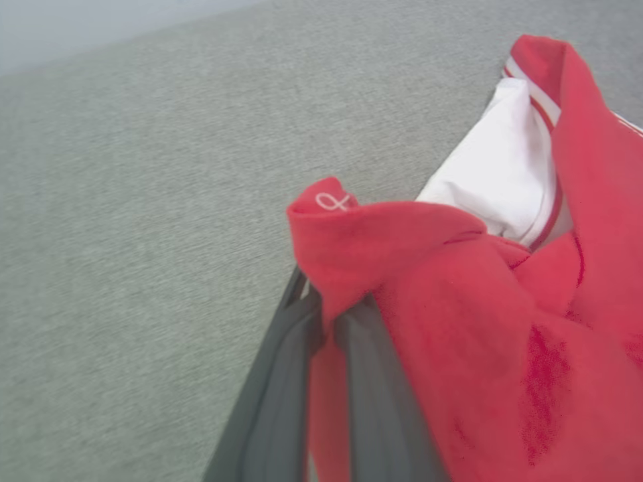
Operator: What depth would a depth sensor at the camera report for the point at (524, 202)? Reply in plain English.
Robot: The point at (524, 202) sits about 170 mm away.
Operator: how far away is the point at (634, 147) from the camera in this shot
Reply in plain English.
Robot: Maybe 180 mm.
Operator: Guess how far the point at (151, 282) is from the lens. Reply in plain English.
Robot: Close to 183 mm.
Operator: Which has the lower depth value, the point at (627, 84) or the point at (151, 271)? Reply in plain English.
Robot: Closer: the point at (151, 271)
Operator: Depth estimate for the point at (333, 120), please. Reply in plain English.
Robot: Around 215 mm.
